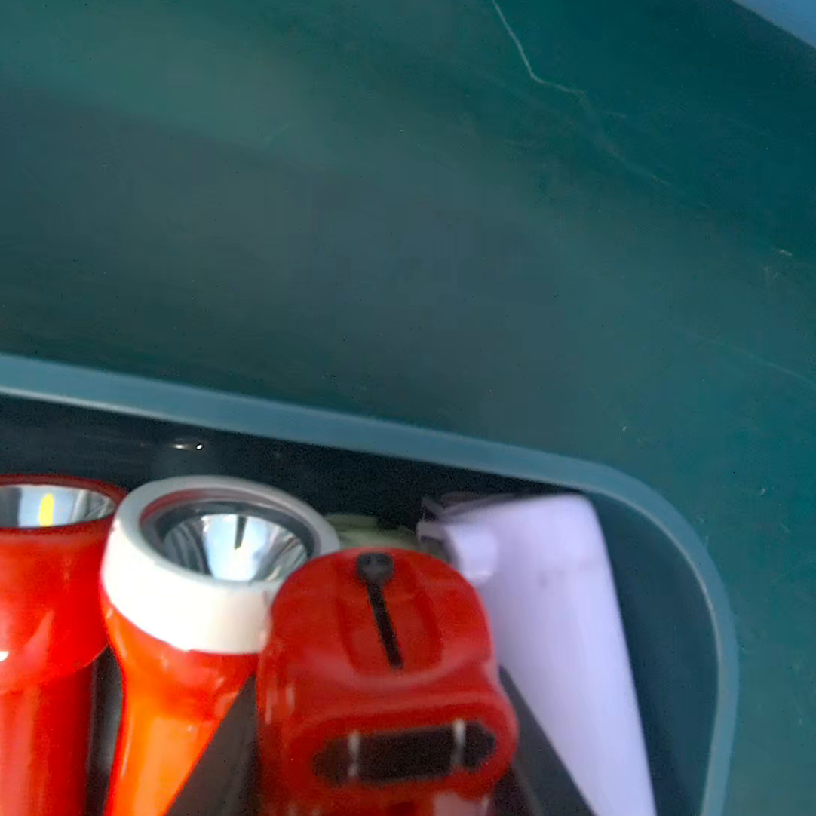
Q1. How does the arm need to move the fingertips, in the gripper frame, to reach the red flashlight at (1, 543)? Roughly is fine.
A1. left 7 centimeters, then up 2 centimeters, then forward 2 centimeters

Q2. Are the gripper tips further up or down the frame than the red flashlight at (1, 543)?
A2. down

